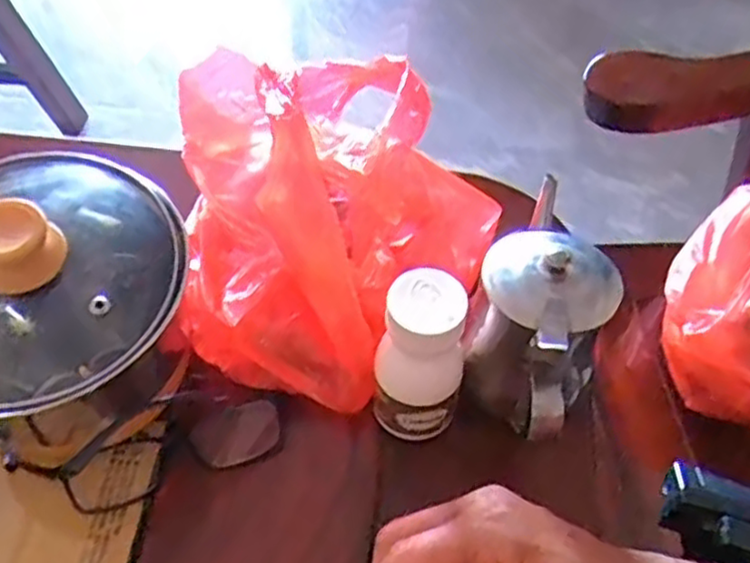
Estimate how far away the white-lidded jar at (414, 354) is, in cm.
39.5
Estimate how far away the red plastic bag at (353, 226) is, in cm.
43.6
